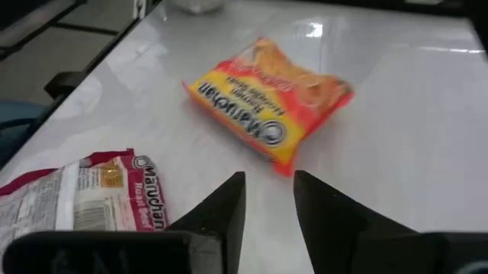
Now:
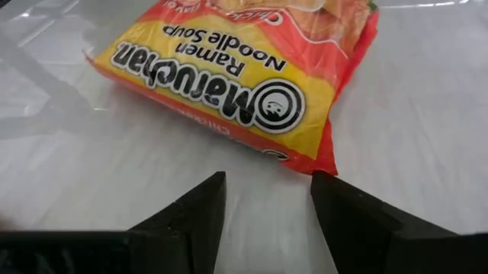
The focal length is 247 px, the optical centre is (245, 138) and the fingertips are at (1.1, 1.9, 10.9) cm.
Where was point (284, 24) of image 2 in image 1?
[289, 92]
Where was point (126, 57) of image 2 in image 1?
[204, 89]
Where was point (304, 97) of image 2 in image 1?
[287, 132]
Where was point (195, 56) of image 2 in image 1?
[240, 98]
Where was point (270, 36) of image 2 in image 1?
[280, 96]
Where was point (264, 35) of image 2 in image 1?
[277, 95]
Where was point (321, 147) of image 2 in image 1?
[291, 159]
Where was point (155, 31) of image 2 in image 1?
[222, 79]
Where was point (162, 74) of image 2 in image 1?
[221, 103]
